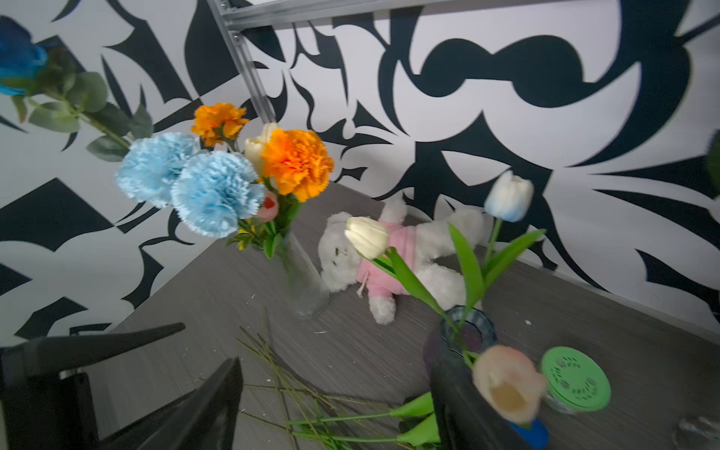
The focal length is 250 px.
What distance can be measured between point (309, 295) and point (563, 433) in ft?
1.316

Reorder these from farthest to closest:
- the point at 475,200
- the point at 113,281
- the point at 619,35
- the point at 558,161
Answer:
the point at 113,281 → the point at 475,200 → the point at 558,161 → the point at 619,35

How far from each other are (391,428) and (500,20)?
0.530 metres

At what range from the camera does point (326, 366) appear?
43.8cm

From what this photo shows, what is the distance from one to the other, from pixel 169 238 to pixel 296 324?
454 mm

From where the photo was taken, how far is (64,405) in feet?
0.598

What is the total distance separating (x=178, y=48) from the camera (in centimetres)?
56.8

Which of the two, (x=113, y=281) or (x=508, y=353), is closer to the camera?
(x=508, y=353)

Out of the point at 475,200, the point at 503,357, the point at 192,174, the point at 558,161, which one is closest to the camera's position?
the point at 503,357

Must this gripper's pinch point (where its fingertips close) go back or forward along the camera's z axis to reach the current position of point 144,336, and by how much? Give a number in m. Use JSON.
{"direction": "forward", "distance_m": 0.091}

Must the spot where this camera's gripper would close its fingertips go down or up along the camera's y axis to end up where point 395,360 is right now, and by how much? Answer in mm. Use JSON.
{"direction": "down", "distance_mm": 159}

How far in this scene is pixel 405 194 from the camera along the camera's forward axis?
0.610m

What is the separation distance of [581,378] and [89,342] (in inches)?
19.94

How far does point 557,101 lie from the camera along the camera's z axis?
0.329 meters

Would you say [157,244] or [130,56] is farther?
[157,244]

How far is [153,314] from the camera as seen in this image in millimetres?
594

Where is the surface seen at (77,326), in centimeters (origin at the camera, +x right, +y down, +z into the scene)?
(-64.4, 22.3, 59.9)

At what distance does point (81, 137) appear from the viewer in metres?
0.505

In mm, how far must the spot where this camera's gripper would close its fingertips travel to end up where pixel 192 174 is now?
200

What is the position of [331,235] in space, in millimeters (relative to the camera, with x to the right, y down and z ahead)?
(-30, 16, 496)

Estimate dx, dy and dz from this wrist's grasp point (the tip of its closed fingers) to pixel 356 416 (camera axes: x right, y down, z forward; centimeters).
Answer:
(1.3, 21.5, 28.1)

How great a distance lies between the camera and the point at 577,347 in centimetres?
38.0

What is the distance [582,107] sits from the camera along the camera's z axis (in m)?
0.317

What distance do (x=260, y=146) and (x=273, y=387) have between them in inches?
14.93

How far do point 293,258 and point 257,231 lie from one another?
0.318ft

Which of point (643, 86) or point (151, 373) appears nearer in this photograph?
point (643, 86)

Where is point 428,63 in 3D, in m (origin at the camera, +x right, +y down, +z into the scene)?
(0.130, -0.242, 0.399)
